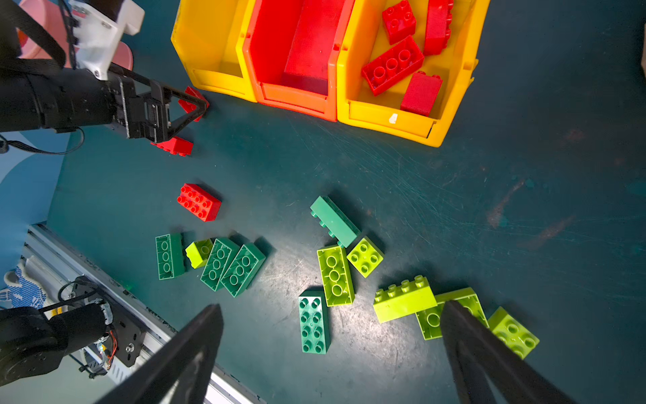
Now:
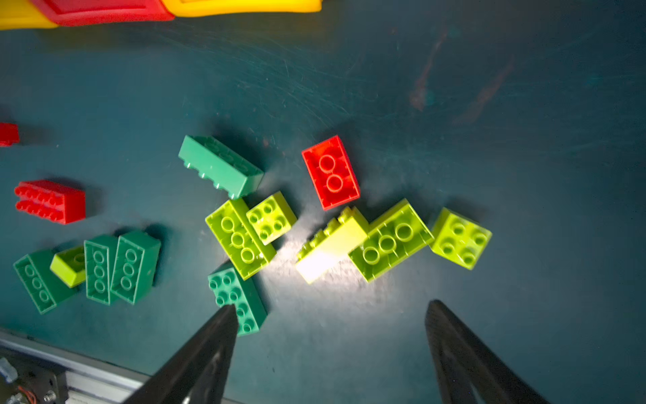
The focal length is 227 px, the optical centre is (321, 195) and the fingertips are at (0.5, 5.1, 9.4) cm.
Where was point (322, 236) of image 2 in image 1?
[399, 291]
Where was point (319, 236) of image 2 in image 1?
[396, 290]
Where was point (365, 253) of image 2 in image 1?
[429, 316]
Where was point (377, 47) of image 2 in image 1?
[470, 176]
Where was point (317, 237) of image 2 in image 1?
[393, 290]
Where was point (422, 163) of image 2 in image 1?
[488, 266]
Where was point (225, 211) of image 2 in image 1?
[332, 252]
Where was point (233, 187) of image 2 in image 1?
[344, 239]
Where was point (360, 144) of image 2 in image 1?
[441, 236]
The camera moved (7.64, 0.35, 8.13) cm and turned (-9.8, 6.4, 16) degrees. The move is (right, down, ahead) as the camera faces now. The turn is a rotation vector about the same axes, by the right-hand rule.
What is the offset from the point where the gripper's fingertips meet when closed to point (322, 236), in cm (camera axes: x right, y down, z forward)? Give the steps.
Same point in image 1: (399, 291)
Lens distortion: small
With the camera's turn undone = (399, 291) rotated by (9.8, -6.4, -16) degrees = (385, 227)
Parallax in x = 385 - 322 = 63 px
Pixels from centre = 385 - 321 = 64 px
Depth = (focal length * move right - pixels from centre * move ahead) / parallax = (227 * 7.64 - 64 * 8.13) / 63 = (1734.28 - 520.32) / 63 = 1213.96 / 63 = 19.3 cm
Right of the camera ~ 0.1 cm
Down from the camera ~ 3.2 cm
Offset = (right, down, depth) - fingertips = (0.1, 3.2, 19.3) - (0.5, 5.1, 9.4) = (-0.4, -1.9, 9.9) cm
Would the fingertips close on that exact spot? no
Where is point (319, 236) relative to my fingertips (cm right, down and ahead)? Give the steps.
Same point in image 1: (396, 290)
Lens distortion: small
With the camera's turn undone = (396, 290) rotated by (9.8, -6.4, -16) degrees = (382, 227)
Parallax in x = 382 - 319 = 63 px
Pixels from centre = 382 - 321 = 61 px
Depth = (focal length * move right - pixels from centre * move ahead) / parallax = (227 * 7.64 - 61 * 8.13) / 63 = (1734.28 - 495.93) / 63 = 1238.35 / 63 = 19.7 cm
Right of the camera ~ -0.1 cm
Down from the camera ~ 3.3 cm
Offset = (right, down, depth) - fingertips = (-0.1, 3.3, 19.7) - (0.5, 5.1, 9.4) = (-0.6, -1.8, 10.3) cm
Would the fingertips close on that exact spot? no
